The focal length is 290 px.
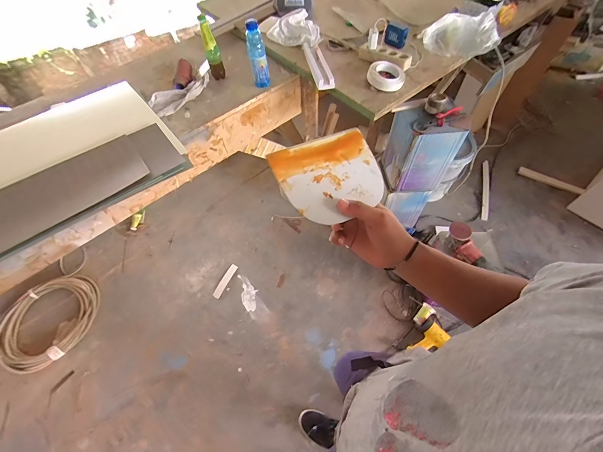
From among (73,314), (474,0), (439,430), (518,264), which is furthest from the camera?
(518,264)

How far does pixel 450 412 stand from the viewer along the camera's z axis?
23.5 centimetres

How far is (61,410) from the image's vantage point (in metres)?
1.266

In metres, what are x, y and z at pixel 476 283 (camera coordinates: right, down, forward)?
(0.235, 0.077, 0.383)

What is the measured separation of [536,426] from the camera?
18.2cm

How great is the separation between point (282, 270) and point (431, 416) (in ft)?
4.680

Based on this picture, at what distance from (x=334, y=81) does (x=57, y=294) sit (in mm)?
1746

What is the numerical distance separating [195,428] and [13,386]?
89.6cm

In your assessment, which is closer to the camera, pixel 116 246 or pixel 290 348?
pixel 290 348

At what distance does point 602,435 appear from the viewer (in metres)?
0.152

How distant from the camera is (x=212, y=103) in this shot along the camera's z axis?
1074mm

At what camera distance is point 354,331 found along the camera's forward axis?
4.396 feet

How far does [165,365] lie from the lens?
1327mm

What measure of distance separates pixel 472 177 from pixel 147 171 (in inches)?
75.40

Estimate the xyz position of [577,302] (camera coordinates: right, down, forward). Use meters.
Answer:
(0.221, 0.061, 0.229)

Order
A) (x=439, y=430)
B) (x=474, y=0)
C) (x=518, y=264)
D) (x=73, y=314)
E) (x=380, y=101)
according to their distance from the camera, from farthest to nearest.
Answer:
(x=518, y=264) > (x=73, y=314) > (x=474, y=0) > (x=380, y=101) > (x=439, y=430)

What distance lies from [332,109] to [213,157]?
2.176 ft

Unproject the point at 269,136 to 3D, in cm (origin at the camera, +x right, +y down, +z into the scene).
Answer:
(-22.5, -63.0, 201.2)

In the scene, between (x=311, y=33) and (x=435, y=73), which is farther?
(x=311, y=33)

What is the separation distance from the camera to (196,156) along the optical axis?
107.3cm

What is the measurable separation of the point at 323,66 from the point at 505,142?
5.542 ft

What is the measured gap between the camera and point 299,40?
1.190 metres

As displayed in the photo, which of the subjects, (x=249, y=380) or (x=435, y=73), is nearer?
(x=435, y=73)
